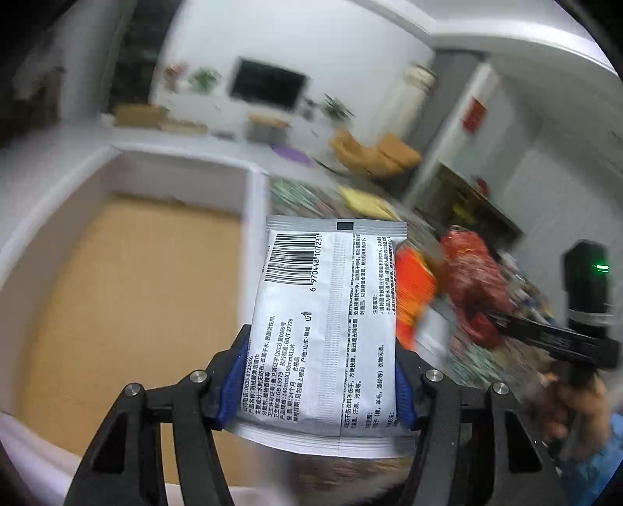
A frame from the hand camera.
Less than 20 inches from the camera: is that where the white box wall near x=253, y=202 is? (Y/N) Y.
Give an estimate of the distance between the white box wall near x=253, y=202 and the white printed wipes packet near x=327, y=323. Roughly 10.7 inches.
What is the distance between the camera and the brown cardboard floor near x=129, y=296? Roughly 9.5 inches.
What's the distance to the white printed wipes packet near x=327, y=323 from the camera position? Roughly 4.0 inches.
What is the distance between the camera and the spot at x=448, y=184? Roughly 86.5 inches.
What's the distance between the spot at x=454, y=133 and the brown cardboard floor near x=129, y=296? Roughly 115.3 inches.
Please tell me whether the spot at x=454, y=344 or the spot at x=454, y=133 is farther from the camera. The spot at x=454, y=133.
